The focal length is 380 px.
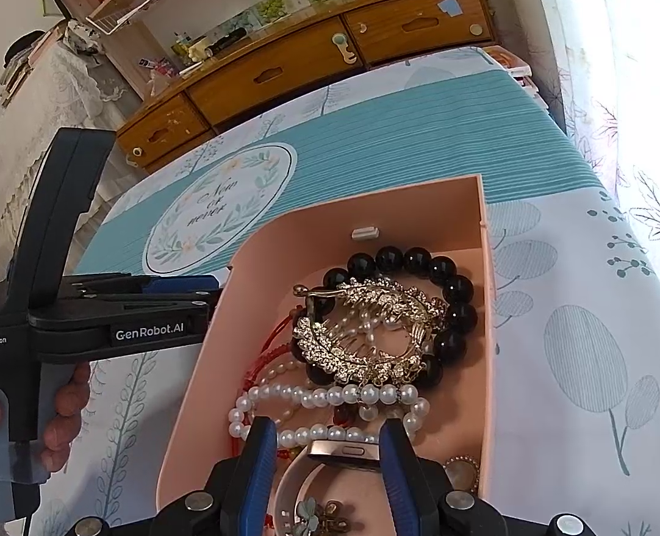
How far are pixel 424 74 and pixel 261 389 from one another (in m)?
0.400

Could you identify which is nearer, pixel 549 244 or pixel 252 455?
pixel 252 455

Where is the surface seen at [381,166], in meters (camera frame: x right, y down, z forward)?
(0.041, -0.082, 0.291)

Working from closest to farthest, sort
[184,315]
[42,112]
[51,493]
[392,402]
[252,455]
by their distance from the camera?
[252,455]
[392,402]
[184,315]
[51,493]
[42,112]

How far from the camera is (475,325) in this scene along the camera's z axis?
0.512 ft

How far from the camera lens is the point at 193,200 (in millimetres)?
421

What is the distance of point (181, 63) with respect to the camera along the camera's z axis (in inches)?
50.13

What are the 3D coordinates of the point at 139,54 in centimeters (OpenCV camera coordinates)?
(-73.8, -90.5, 119.1)

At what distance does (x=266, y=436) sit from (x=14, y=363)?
11.7 cm

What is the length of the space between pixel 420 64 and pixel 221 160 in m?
0.286

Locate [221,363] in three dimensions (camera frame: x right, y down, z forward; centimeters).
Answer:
(-5.5, 4.7, 17.8)

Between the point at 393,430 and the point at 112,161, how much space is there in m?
1.409

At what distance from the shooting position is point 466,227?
0.602ft

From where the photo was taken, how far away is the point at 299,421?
0.165m

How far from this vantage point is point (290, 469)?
0.133 m

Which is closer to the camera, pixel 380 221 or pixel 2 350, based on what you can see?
pixel 2 350

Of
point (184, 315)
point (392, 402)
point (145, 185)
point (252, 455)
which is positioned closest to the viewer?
point (252, 455)

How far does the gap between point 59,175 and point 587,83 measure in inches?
22.83

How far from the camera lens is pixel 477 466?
4.63 inches

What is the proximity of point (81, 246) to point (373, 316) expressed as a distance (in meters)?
1.580

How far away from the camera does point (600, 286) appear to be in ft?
0.484

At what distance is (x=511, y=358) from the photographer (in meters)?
0.147
